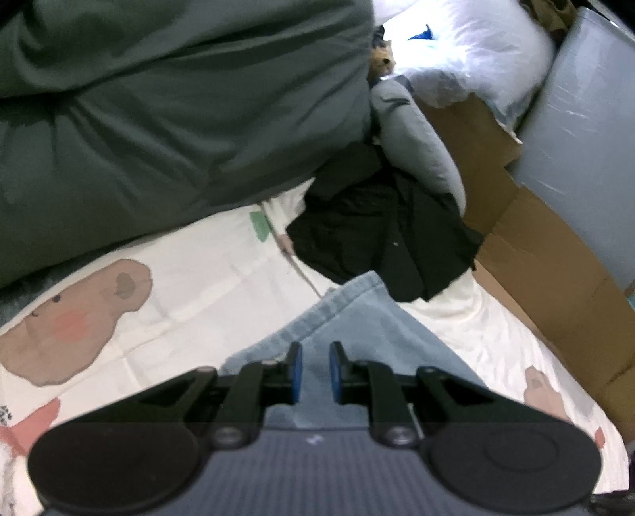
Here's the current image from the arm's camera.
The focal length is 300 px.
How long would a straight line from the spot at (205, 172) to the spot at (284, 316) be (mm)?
around 186mm
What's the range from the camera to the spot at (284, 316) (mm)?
around 291mm
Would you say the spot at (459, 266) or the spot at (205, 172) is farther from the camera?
the spot at (459, 266)
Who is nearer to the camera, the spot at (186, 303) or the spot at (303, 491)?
the spot at (303, 491)
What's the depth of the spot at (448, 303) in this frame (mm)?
around 393mm
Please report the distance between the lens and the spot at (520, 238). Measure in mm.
around 464mm
